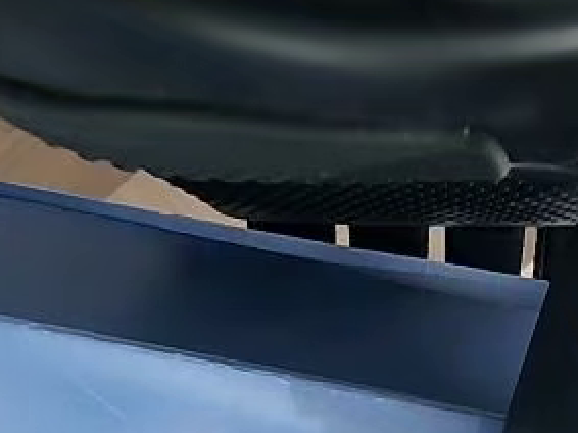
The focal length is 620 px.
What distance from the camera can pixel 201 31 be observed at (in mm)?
56

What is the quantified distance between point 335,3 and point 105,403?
0.254 feet

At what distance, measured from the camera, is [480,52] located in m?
0.05

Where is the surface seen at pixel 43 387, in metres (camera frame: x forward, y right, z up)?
(0.106, -0.037, -0.027)

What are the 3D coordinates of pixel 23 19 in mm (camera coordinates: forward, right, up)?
(61, -20, 15)

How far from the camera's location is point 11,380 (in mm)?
107

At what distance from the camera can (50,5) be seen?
0.06 m

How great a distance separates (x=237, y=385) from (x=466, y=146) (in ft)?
0.18

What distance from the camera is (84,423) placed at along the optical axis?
0.11 m

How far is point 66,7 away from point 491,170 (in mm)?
39

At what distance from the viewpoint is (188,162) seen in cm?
7.0

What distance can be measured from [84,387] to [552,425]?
0.07 metres

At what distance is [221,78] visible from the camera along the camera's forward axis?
60mm

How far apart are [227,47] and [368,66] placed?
0.45 inches

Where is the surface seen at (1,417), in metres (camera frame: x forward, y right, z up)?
(0.109, -0.045, -0.033)

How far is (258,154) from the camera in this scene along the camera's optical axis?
0.220ft

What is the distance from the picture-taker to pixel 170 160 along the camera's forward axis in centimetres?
7.1

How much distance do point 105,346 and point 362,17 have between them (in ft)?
0.22
